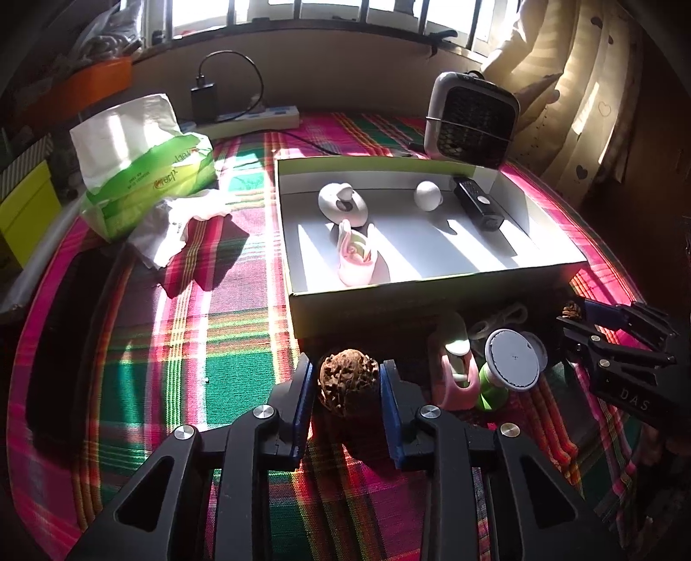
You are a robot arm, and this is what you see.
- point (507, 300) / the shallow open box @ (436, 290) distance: 7.6 cm.
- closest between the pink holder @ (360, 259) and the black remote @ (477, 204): The pink holder.
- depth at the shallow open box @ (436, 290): 12.7 cm.
